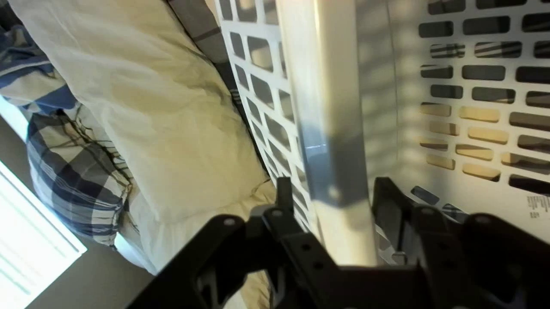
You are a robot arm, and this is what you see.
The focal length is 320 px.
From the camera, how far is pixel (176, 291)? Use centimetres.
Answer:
~8.6 cm
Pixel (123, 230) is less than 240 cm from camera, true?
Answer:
yep
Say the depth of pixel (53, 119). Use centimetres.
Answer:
~98.2 cm
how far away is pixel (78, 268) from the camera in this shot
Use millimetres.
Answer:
~1668 mm
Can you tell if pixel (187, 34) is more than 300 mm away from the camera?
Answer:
yep
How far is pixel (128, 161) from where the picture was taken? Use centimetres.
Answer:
~79.1 cm
